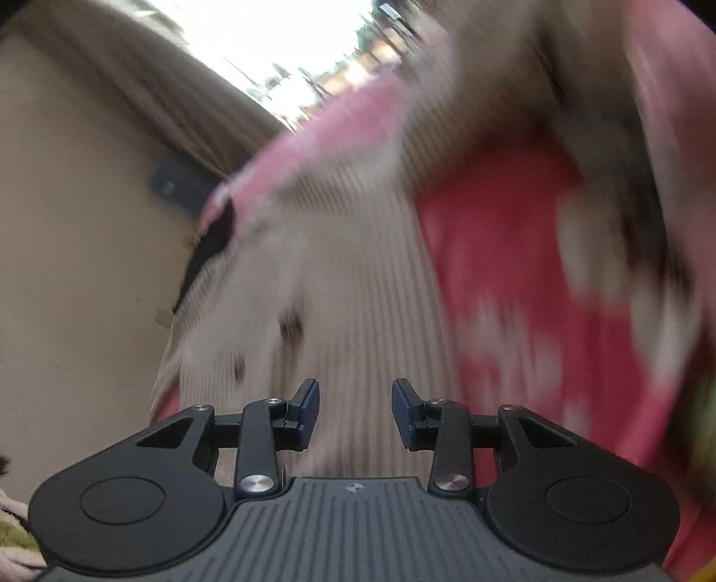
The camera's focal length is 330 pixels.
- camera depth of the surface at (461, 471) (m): 0.061
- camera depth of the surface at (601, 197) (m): 0.225
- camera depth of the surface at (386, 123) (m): 0.563
